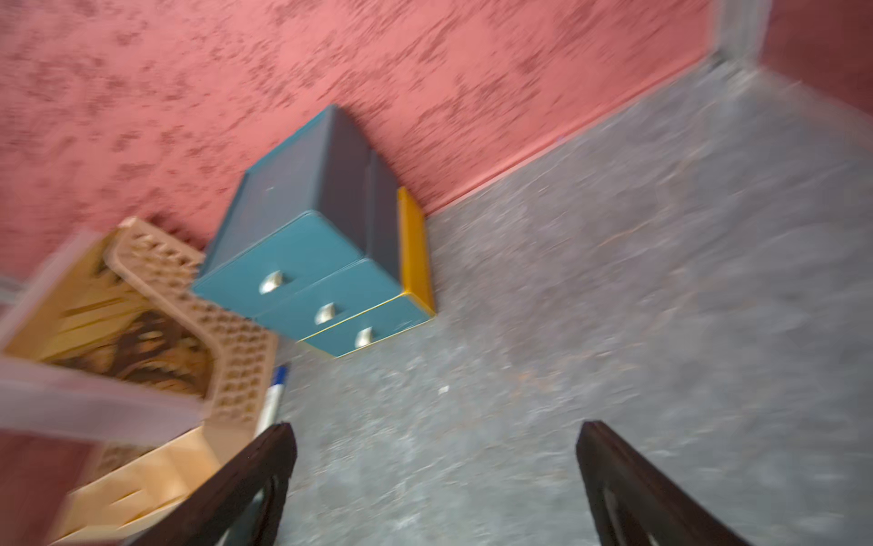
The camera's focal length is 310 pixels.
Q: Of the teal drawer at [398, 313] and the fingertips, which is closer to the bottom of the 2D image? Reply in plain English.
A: The fingertips are closer to the bottom edge than the teal drawer at [398, 313].
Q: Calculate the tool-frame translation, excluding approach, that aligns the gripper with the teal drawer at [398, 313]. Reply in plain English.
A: Move 0.045 metres to the left and 0.145 metres down.
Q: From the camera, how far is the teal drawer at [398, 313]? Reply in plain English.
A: I'd say 0.408 metres.
